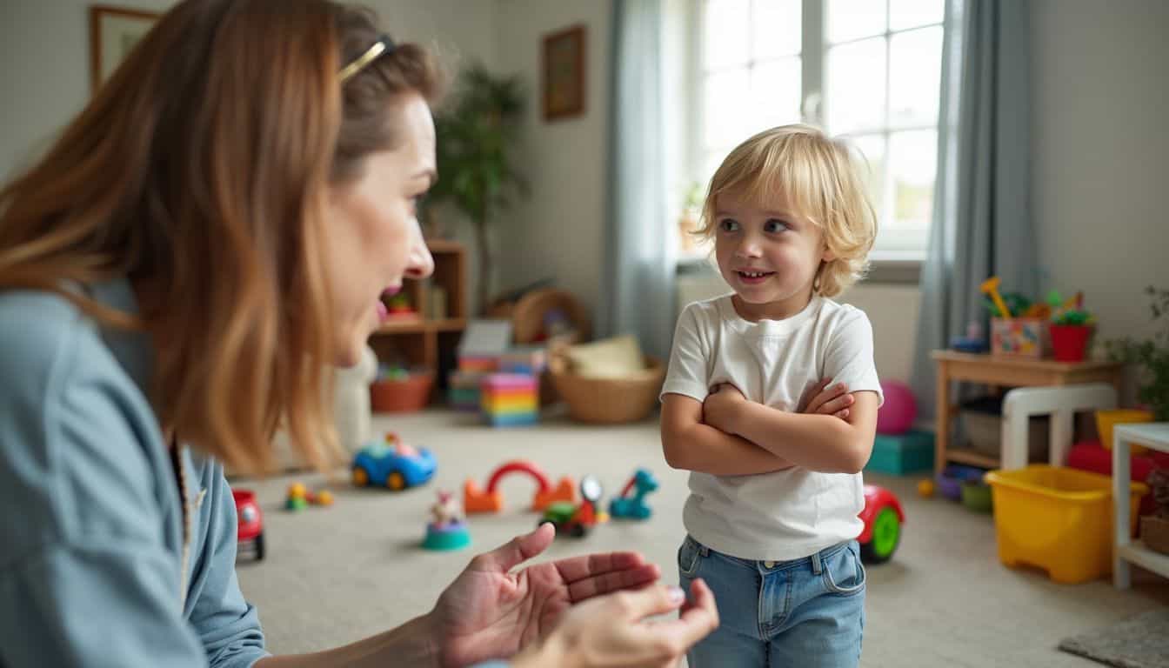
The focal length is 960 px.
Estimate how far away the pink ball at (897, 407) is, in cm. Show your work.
Edges: (897, 381), (897, 434)
Actual size: about 19.3 cm
Size in pixels = 434 - 381 = 53 px
Depth = focal length * actual size / size in pixels = 960 * 19.3 / 53 = 349.6 cm
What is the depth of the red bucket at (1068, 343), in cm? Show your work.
Edges: (1049, 332), (1092, 332)
Actual size: about 12.7 cm
Size in pixels = 1092 - 1049 = 43 px
Depth = focal length * actual size / size in pixels = 960 * 12.7 / 43 = 283.5 cm
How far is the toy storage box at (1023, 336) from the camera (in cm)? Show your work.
Edges: (989, 338), (1049, 338)
Actual size: about 18.1 cm
Size in pixels = 1049 - 989 = 60 px
Depth = focal length * actual size / size in pixels = 960 * 18.1 / 60 = 289.6 cm
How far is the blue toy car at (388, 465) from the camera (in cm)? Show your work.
Edges: (352, 457), (437, 467)
Actual size: about 29.1 cm
Size in pixels = sqrt((437 - 352)^2 + (467 - 457)^2) = 86 px
Depth = focal length * actual size / size in pixels = 960 * 29.1 / 86 = 324.8 cm
